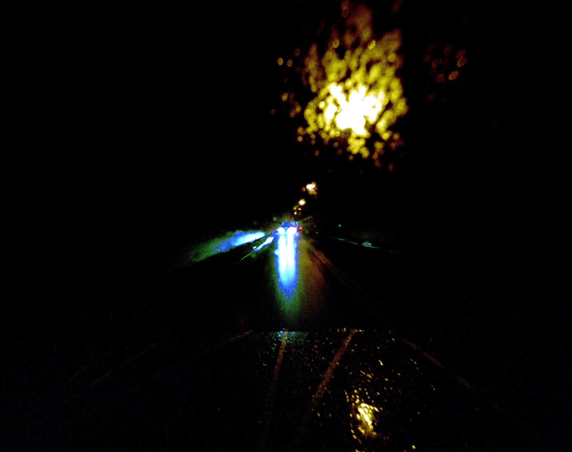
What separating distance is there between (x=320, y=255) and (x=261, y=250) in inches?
186

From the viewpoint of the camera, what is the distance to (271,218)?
42552 millimetres

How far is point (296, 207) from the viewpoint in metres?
36.6

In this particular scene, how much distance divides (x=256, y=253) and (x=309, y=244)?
5812mm

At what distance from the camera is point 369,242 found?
50.6ft

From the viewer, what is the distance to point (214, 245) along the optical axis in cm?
979

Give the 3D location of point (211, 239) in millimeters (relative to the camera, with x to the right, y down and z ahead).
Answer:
(-3555, 516, 9482)

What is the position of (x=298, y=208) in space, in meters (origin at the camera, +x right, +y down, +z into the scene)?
(2.11, -3.81, 38.67)

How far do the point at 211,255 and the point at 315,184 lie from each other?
10.6 m

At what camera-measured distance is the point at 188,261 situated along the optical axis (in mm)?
7008

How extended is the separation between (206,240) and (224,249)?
2216mm

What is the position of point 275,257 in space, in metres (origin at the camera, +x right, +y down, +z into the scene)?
(-0.64, 1.58, 11.11)

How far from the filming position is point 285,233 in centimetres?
3454

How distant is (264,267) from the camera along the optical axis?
8.30 metres

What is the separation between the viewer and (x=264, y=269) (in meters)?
7.90

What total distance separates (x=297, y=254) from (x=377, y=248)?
495 centimetres

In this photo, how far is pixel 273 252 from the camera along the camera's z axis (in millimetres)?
12675
